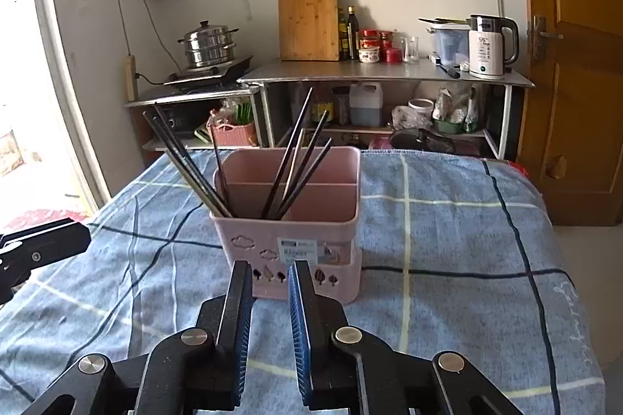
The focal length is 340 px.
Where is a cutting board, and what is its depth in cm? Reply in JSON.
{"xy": [307, 1], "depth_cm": 144.9}
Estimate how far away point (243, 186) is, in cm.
35.6
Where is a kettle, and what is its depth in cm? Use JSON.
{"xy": [488, 59], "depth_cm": 95.6}
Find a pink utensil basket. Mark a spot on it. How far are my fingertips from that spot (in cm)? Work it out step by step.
Where the fingertips would meet: at (270, 279), depth ~ 12.9 cm
Pink utensil basket: at (316, 231), depth ~ 30.2 cm
Ahead = object depth - fingertip depth = 30.2 - 12.9 = 17.3 cm
Right of the fingertips ~ 4.3 cm
Down from the fingertips ~ 0.3 cm
Straight-line distance = sqrt(ahead**2 + right**2 + down**2) = sqrt(17.3**2 + 4.3**2 + 0.3**2) = 17.8 cm
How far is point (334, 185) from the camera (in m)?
0.326
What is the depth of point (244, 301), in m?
0.102
